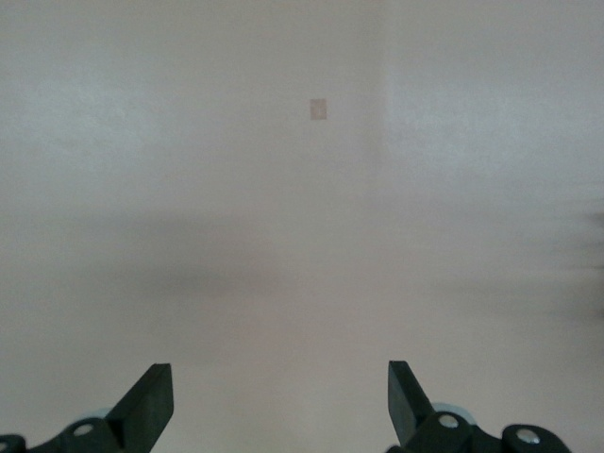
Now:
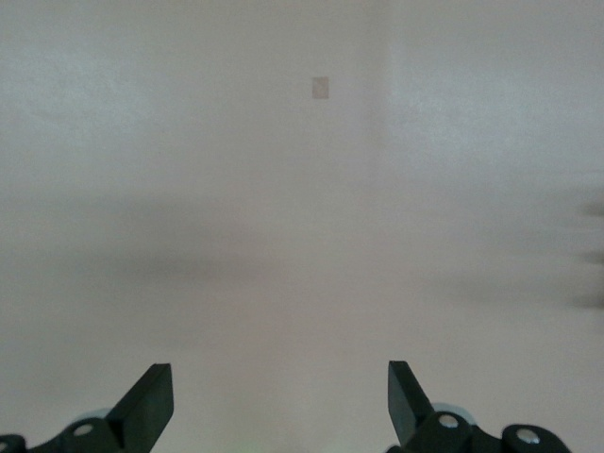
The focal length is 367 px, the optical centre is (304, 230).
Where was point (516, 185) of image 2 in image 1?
[515, 197]
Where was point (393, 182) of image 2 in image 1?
[392, 198]
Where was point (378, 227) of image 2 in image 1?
[379, 242]
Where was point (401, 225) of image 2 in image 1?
[402, 239]
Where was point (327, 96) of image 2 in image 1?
[325, 117]
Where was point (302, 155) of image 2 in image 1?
[302, 174]
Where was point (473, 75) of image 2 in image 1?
[466, 93]
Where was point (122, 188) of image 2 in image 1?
[131, 210]
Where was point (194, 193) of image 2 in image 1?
[200, 213]
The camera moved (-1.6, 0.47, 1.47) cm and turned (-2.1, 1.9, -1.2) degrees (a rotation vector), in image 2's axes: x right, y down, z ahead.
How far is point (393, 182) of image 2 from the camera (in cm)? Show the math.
In image 1: (392, 198)
Lens distortion: small
Corrected for the turn = (392, 198) rotated by (2.1, -1.9, 1.2) degrees = (380, 186)
Shift in x = 380 - 393 = -13 px
Pixels from centre = 380 - 304 = 76 px
Depth = (focal length * move right - pixels from centre * move ahead) / shift = (367 * (-1.6) - 76 * 1.47) / (-13) = (-587.2 - 111.72) / (-13) = -698.92 / (-13) = 53.8 cm
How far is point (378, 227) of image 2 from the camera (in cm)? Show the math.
In image 1: (379, 242)
Lens distortion: small
Corrected for the turn = (379, 242) rotated by (2.1, -1.9, 1.2) degrees = (366, 230)
Shift in x = 366 - 378 = -12 px
Pixels from centre = 366 - 304 = 62 px
Depth = (focal length * move right - pixels from centre * move ahead) / shift = (367 * (-1.6) - 62 * 1.47) / (-12) = (-587.2 - 91.14) / (-12) = -678.34 / (-12) = 56.5 cm
